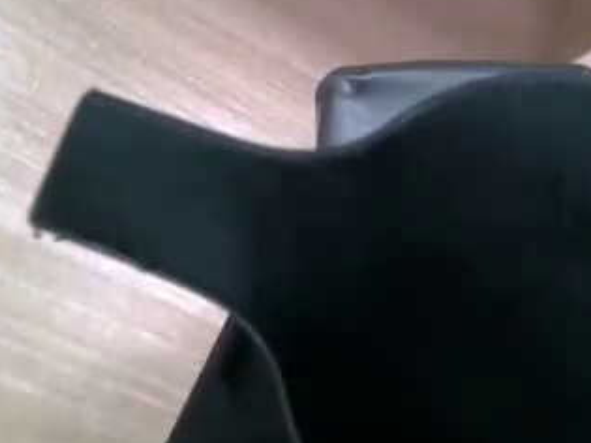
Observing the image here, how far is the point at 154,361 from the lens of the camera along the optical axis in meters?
0.284

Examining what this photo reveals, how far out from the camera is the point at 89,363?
0.908 feet

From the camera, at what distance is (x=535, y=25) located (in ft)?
1.266

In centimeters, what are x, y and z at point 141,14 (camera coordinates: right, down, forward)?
(-7.4, -10.2, 31.6)

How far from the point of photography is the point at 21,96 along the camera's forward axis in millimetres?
292

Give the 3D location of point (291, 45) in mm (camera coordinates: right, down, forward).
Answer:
(-1, -94, 335)

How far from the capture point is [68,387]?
27.3cm

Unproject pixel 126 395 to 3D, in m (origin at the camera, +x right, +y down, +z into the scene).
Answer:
(-0.072, 0.076, 0.278)

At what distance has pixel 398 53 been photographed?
1.161ft

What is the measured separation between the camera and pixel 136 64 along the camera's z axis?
12.19 inches

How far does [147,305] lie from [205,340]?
3.1 cm

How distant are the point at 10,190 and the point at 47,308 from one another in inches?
2.11

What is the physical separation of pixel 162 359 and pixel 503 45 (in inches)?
10.72

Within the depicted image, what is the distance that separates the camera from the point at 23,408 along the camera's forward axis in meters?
0.267

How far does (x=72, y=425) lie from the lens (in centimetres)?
27.0
